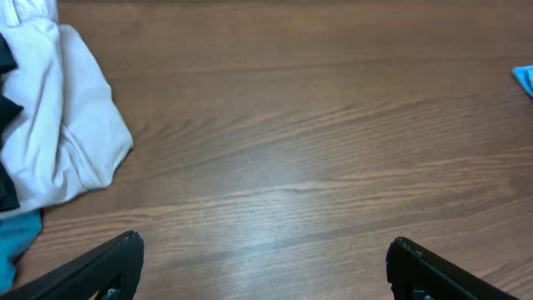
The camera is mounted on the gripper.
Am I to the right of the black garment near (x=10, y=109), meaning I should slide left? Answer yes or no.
yes
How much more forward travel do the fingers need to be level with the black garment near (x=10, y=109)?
18.2 centimeters
